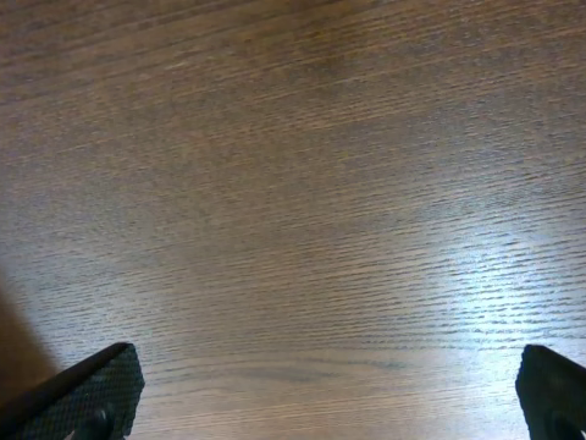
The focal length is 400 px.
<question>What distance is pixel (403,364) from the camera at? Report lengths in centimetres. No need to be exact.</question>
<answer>About 20 centimetres.</answer>
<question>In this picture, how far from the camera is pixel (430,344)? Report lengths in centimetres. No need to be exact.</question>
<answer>Looks like 20 centimetres.</answer>
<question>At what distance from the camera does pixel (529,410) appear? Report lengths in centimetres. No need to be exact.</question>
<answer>I'd estimate 9 centimetres.</answer>
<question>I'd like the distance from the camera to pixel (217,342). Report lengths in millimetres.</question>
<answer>Estimated at 209 millimetres.</answer>
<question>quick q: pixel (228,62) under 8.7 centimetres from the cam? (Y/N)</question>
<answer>N.</answer>
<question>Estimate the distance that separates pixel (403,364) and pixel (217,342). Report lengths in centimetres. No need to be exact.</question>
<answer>About 10 centimetres apart.</answer>
